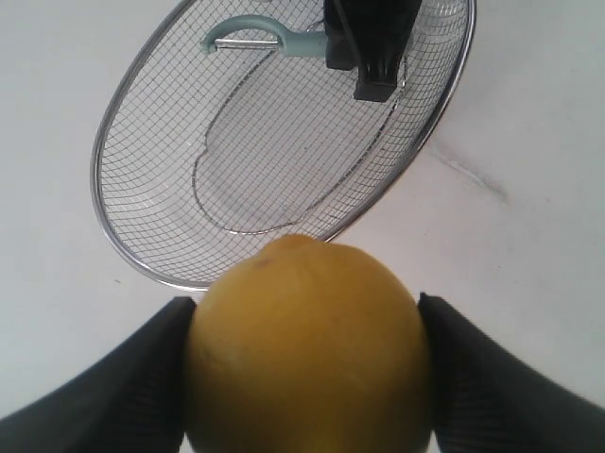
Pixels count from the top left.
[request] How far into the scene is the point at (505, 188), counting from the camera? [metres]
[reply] about 0.326 metres
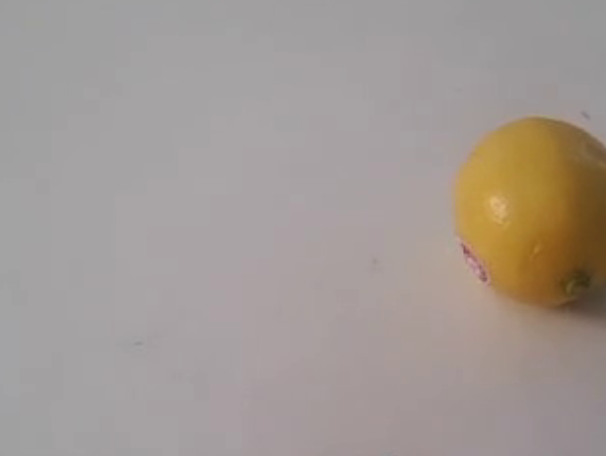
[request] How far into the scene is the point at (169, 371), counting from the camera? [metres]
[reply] about 0.313 metres
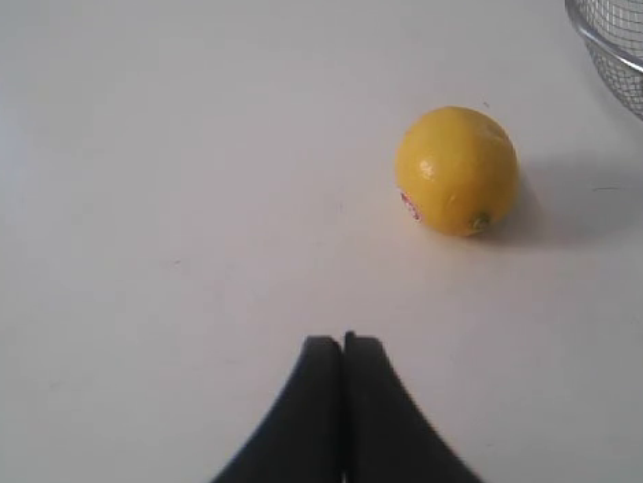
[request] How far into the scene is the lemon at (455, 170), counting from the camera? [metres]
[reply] about 0.287 metres
